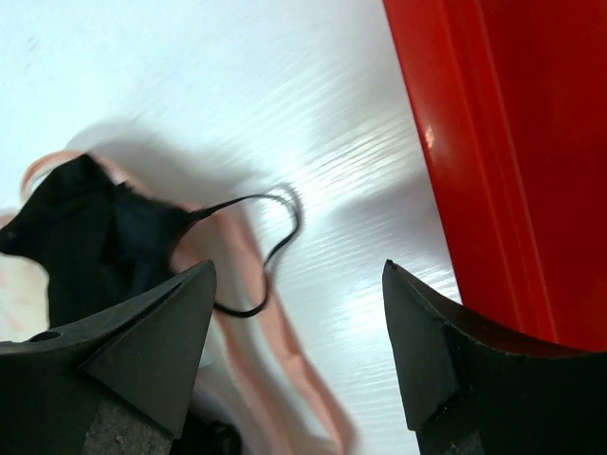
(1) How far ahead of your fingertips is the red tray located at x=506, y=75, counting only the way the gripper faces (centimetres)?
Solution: about 5.5 cm
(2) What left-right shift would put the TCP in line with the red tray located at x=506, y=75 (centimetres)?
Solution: 8.0 cm right
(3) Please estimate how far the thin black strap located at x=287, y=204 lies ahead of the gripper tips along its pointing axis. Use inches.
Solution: about 2.3 in
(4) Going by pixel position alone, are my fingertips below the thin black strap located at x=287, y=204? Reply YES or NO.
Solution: YES
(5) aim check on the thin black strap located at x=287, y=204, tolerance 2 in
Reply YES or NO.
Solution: YES
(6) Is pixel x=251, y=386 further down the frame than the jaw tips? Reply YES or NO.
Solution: YES
